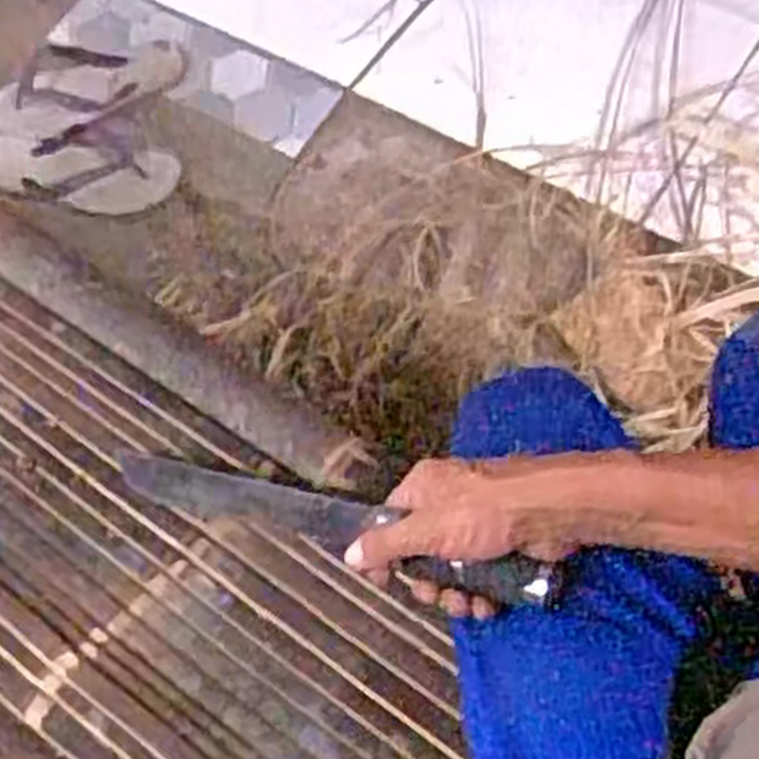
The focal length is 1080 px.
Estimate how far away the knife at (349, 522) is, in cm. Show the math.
Edges: (118, 465), (560, 589)
Real size parallel to the image plane ≈ 29.1 cm
Size in the image = √((560 − 118)² + (589 − 465)²) = 459 px
Depth = focal length × real size / size in the image = 1080 × 29.1 / 459 = 68.5 cm
